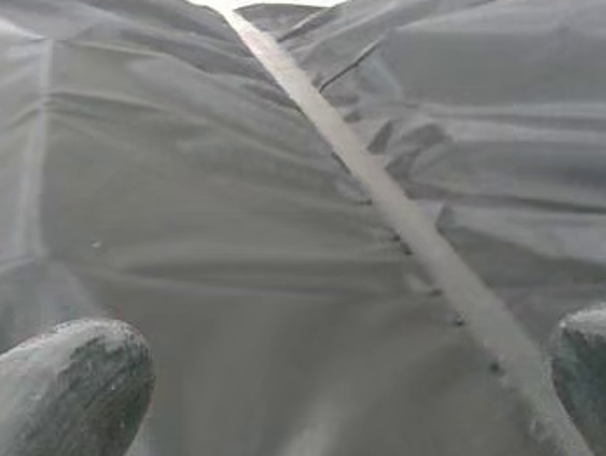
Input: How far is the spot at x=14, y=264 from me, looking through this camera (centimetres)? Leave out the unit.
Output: 18.6
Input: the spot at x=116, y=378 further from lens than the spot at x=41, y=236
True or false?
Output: false
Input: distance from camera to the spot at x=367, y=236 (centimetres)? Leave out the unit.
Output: 24.4
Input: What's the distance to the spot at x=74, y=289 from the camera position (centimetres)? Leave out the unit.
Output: 18.4
